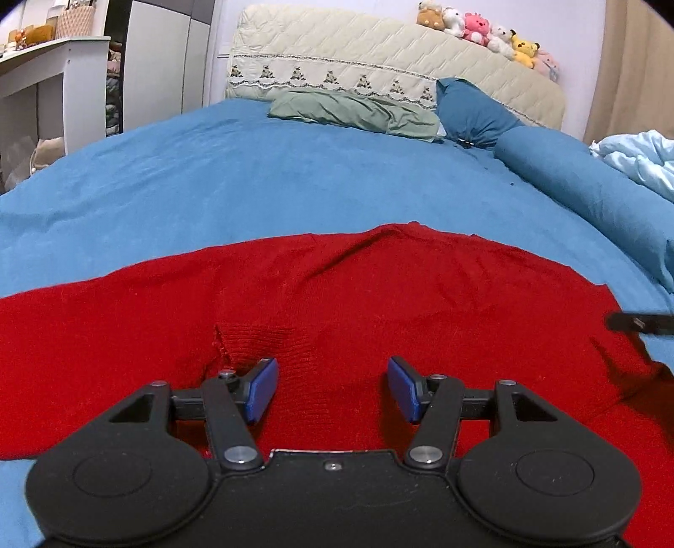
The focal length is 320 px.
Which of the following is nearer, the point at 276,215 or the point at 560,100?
the point at 276,215

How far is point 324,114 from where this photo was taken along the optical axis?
960 millimetres

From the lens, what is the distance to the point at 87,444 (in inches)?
1.99

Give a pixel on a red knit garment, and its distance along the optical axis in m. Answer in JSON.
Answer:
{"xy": [337, 295], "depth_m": 0.217}

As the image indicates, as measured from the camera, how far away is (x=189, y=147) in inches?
19.38

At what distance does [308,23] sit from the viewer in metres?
1.071

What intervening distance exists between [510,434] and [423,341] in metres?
0.127

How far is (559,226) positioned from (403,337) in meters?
0.530

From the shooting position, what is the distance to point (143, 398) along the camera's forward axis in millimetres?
82

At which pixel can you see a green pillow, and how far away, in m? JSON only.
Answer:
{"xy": [354, 110], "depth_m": 0.969}

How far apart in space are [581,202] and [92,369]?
3.019 feet

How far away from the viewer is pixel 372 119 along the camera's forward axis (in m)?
0.974

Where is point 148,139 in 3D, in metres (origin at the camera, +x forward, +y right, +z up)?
(0.514, -0.387, 0.318)

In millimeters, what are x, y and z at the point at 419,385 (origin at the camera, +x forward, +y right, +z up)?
(106, 31, -33)

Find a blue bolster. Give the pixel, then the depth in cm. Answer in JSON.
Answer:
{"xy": [590, 185], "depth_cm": 54.7}

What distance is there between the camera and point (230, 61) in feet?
3.776

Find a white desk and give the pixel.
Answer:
(46, 76)

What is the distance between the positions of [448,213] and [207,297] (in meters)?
0.342

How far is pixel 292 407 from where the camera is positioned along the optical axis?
0.465 feet

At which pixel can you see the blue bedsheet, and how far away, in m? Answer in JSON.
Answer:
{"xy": [252, 181], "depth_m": 0.381}

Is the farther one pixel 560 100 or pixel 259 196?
pixel 560 100

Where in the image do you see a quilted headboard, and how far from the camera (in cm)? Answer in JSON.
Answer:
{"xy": [379, 50], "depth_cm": 113.5}

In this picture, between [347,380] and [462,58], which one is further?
[462,58]
